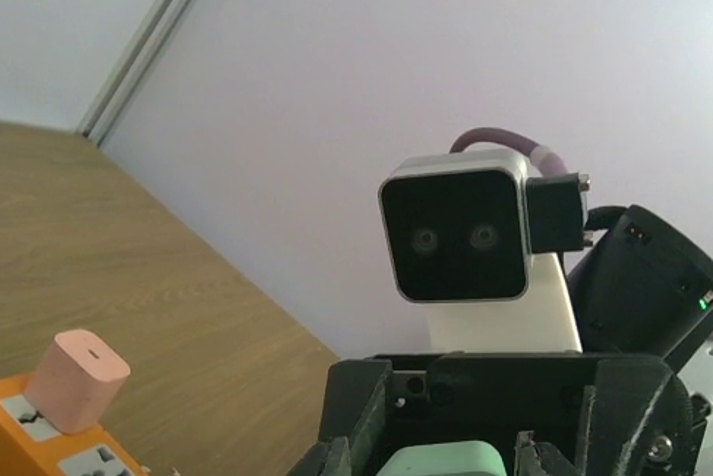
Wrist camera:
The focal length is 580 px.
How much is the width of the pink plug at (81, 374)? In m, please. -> 0.043 m.
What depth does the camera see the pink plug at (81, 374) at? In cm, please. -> 31.4 cm.
